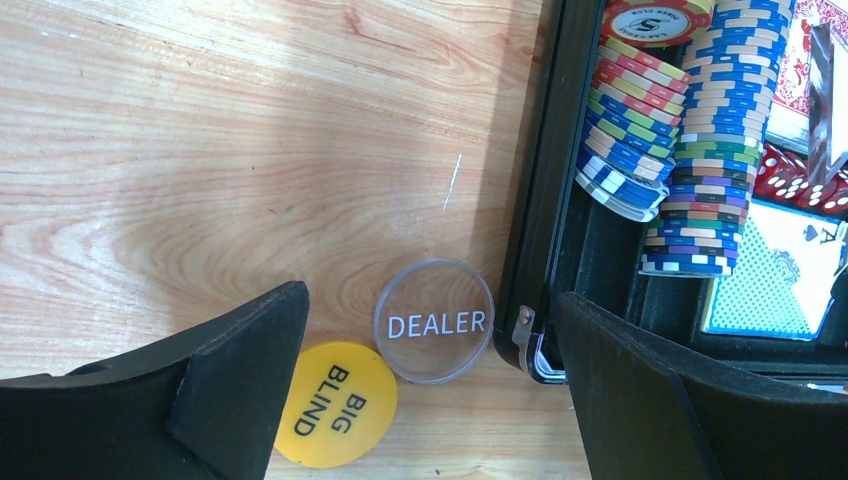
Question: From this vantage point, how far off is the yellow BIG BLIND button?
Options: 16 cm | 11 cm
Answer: 16 cm

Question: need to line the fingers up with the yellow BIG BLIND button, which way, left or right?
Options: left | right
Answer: left

